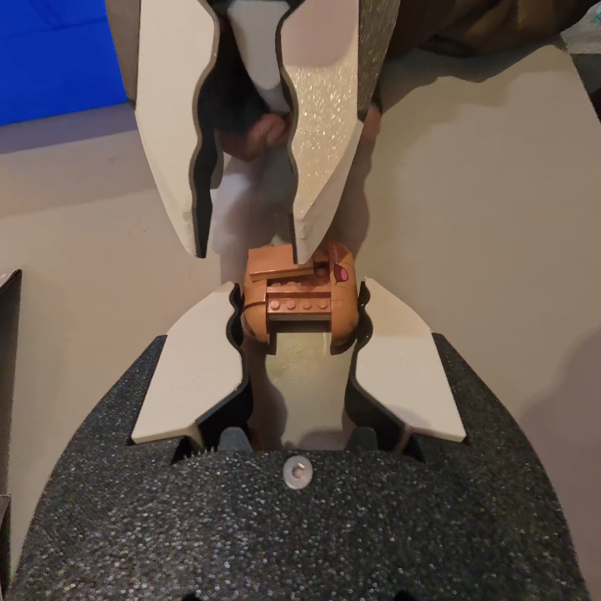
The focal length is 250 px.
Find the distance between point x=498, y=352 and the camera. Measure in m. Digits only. 0.142
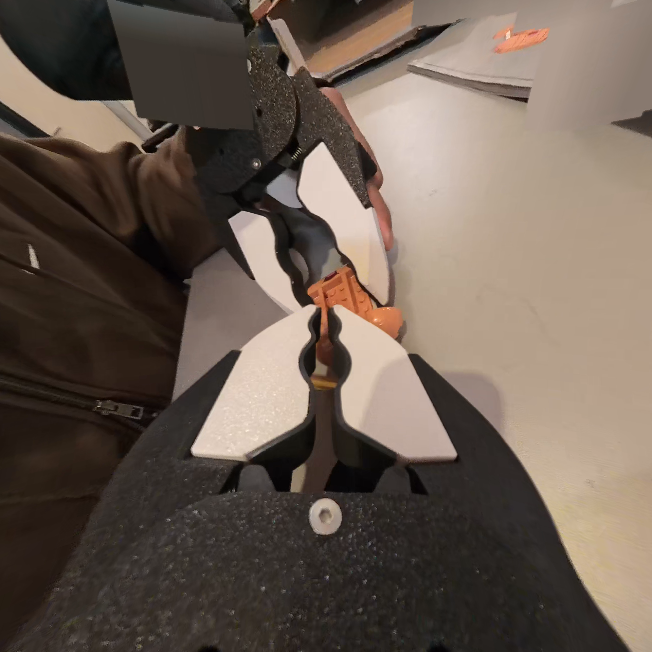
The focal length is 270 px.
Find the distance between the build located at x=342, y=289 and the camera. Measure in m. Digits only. 0.173
